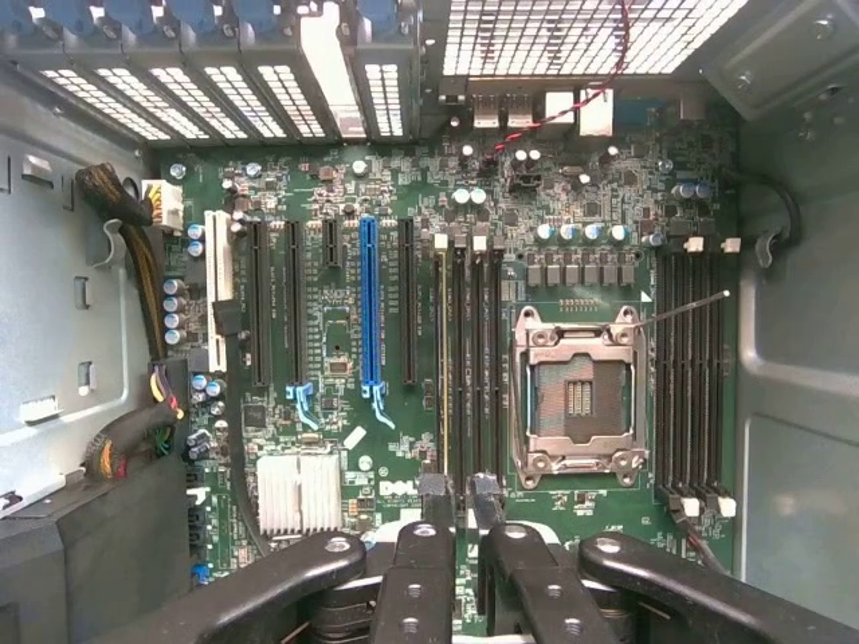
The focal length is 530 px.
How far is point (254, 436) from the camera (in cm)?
30.0
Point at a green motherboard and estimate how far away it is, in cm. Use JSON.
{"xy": [389, 269], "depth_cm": 29.7}
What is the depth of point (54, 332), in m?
0.219
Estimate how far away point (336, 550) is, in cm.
9.7
